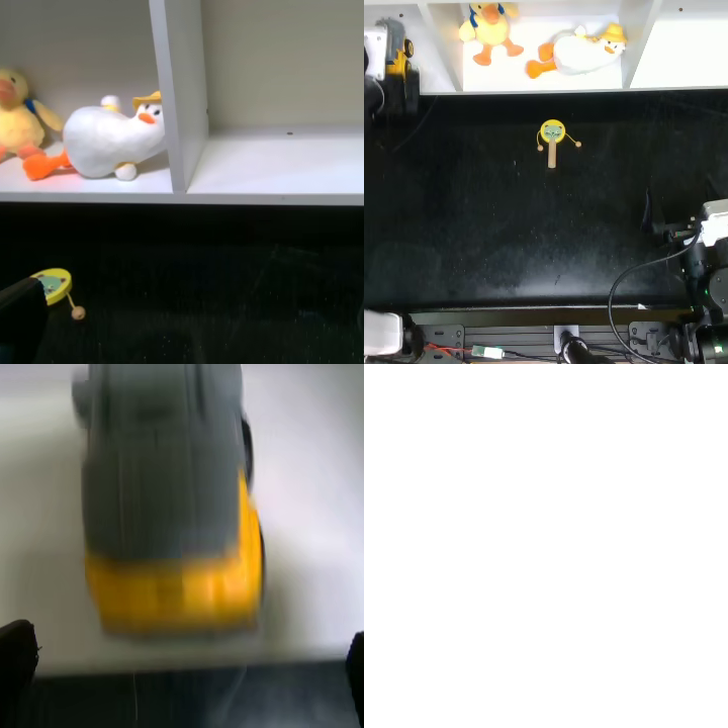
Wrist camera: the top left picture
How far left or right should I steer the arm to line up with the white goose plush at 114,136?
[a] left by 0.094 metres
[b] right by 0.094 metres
a

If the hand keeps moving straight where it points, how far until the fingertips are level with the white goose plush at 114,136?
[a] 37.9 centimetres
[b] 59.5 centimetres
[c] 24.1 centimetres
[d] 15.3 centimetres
c

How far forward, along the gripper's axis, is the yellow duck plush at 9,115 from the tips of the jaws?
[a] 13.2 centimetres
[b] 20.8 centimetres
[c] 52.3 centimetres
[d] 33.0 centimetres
d

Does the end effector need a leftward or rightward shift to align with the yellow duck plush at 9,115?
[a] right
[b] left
b

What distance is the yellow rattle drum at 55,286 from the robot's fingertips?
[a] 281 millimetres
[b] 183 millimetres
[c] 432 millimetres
a

